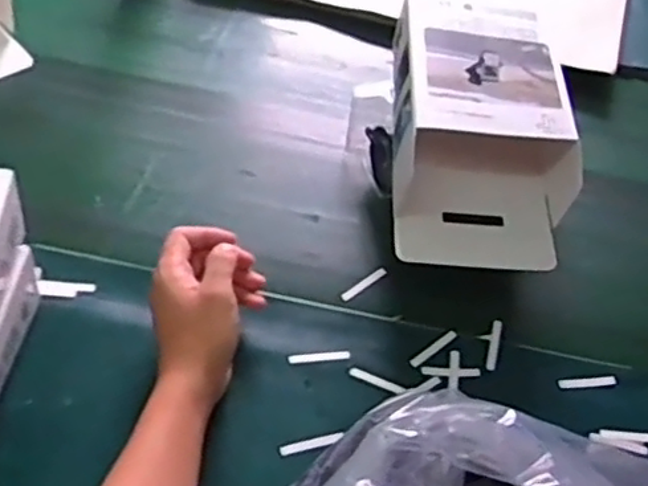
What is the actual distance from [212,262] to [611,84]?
491mm

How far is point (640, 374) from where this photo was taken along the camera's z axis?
0.612 meters

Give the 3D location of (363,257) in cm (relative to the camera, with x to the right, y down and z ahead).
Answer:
(3.6, 1.3, 69.9)

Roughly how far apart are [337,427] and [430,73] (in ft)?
0.956

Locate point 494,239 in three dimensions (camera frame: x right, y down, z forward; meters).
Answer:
(0.140, -0.003, 0.632)

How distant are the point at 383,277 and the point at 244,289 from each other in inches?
4.86

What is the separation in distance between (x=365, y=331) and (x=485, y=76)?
0.234m

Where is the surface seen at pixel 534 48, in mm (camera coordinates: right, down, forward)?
(186, -172, 672)

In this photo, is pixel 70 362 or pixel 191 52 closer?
pixel 70 362

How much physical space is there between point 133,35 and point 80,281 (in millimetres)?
321

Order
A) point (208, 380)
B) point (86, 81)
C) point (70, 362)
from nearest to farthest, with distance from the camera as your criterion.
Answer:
point (208, 380) → point (70, 362) → point (86, 81)

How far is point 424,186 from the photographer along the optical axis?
631 millimetres

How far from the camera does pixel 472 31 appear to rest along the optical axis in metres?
0.698

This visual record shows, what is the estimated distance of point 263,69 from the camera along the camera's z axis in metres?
0.850

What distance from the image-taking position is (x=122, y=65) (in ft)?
2.714

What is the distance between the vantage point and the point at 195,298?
562 millimetres

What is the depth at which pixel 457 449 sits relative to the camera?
0.459 metres

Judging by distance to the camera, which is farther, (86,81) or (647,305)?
(86,81)

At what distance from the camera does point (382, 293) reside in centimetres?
66.2

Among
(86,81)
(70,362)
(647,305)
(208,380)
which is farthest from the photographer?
(86,81)

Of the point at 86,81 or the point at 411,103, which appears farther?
the point at 86,81

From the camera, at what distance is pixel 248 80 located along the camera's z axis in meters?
0.838

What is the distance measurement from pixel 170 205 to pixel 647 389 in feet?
1.422
